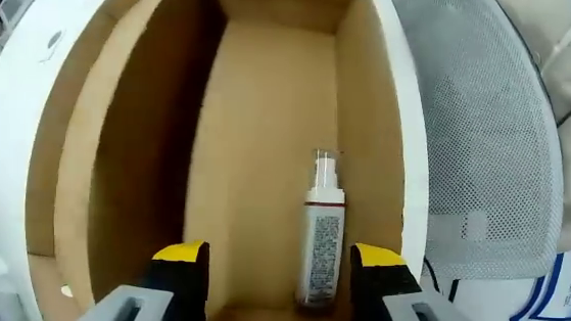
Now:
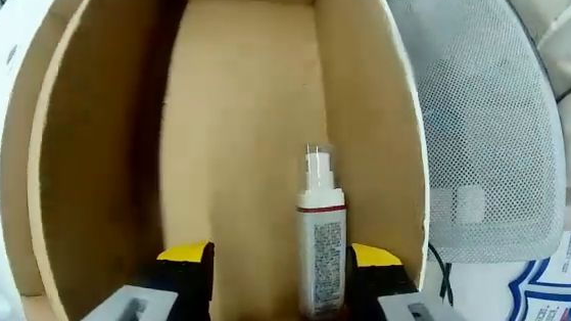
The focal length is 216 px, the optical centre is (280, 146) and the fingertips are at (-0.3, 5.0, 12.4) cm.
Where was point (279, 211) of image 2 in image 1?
[288, 206]
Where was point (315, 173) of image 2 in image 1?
[322, 174]
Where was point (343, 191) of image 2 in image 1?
[344, 191]
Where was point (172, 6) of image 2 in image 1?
[214, 23]
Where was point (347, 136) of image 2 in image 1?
[353, 147]
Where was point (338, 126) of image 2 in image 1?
[346, 138]
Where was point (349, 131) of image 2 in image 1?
[354, 142]
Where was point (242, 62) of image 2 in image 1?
[272, 79]
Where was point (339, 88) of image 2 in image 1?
[349, 107]
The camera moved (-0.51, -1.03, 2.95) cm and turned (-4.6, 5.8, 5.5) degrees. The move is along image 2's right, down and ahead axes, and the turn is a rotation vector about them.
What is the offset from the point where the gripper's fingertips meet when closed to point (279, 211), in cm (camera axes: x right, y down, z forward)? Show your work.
Match in image 1: (288, 206)
Lens distortion: small
Without the rotation = (288, 206) rotated by (4.6, -5.8, -5.5) degrees = (271, 188)
Parallax in y = 188 - 211 = -23 px
Pixels from centre = 188 - 146 = 42 px
Depth = (focal length · move down - pixels from centre · move ahead) / parallax = (216 · (-1.03) - 42 · 2.95) / (-23) = (-222.48 - 123.9) / (-23) = -346.38 / (-23) = 15.1 cm
Right of the camera ≈ -0.1 cm
Down from the camera ≈ 4.7 cm
Offset = (right, down, depth) - fingertips = (-0.1, 4.7, 15.1) - (-0.3, 5.0, 12.4) = (0.2, -0.3, 2.7) cm
Between the fingers? no
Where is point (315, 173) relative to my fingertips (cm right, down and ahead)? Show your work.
Match in image 1: (322, 174)
Lens distortion: small
Without the rotation = (322, 174) rotated by (4.6, -5.8, -5.5) degrees = (301, 153)
Parallax in y = 153 - 173 = -20 px
Pixels from centre = 153 - 146 = 7 px
Depth = (focal length · move down - pixels from centre · move ahead) / parallax = (216 · (-1.03) - 7 · 2.95) / (-20) = (-222.48 - 20.65) / (-20) = -243.13 / (-20) = 12.2 cm
Right of the camera = (x - centre x) · depth / focal length = (315 - 280) · 12.2 / 216 = 2.0 cm
Down from the camera = (y - centre y) · depth / focal length = (173 - 146) · 12.2 / 216 = 1.5 cm
Offset = (right, down, depth) - fingertips = (2.0, 1.5, 12.2) - (-0.3, 5.0, 12.4) = (2.3, -3.5, -0.2) cm
Between the fingers? no
